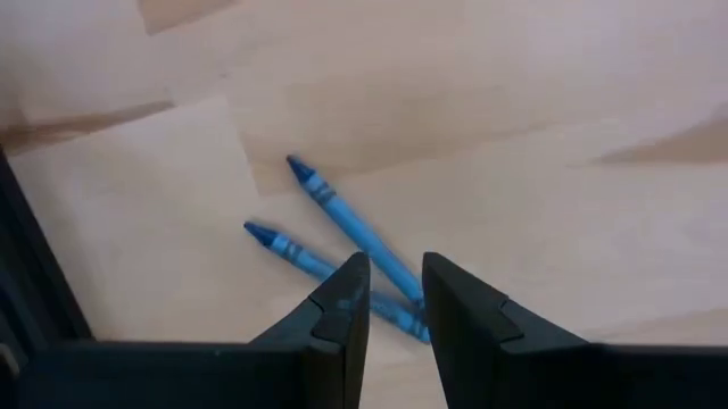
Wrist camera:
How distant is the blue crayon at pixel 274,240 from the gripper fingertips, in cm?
7.4 cm.
